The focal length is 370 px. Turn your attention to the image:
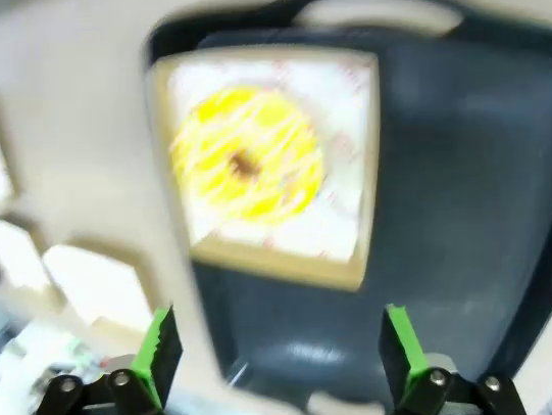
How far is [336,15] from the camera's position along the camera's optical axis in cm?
18.5

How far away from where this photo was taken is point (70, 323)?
0.523m

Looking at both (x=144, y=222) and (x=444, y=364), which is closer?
(x=444, y=364)

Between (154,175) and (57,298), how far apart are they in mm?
328

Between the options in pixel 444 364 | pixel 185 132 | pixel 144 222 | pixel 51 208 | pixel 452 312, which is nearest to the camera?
pixel 444 364

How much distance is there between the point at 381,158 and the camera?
0.727 ft

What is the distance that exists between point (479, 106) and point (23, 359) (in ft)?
3.269

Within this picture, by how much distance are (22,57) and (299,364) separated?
0.407 meters

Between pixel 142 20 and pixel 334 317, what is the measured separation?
10.85 inches

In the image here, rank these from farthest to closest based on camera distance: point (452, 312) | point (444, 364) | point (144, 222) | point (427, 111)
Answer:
point (144, 222) > point (452, 312) > point (427, 111) > point (444, 364)

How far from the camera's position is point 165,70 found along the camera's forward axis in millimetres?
206

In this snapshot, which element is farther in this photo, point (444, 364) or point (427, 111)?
point (427, 111)

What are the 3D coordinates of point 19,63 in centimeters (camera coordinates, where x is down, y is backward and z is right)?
(-13.9, -27.7, -24.5)

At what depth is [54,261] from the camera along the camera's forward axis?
37.4cm

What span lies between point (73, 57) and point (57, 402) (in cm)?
27.1

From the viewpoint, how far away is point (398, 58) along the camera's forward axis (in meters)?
0.188

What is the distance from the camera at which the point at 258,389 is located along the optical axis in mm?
381

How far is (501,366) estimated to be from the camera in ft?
0.840

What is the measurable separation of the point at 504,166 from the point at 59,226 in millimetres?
439

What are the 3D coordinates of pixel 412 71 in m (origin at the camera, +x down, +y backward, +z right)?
(-0.077, -0.189, 0.077)

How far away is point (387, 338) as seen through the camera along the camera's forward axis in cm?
12.0

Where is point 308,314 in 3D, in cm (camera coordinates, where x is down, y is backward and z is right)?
(9.2, -31.0, 2.8)

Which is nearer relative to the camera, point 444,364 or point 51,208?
point 444,364
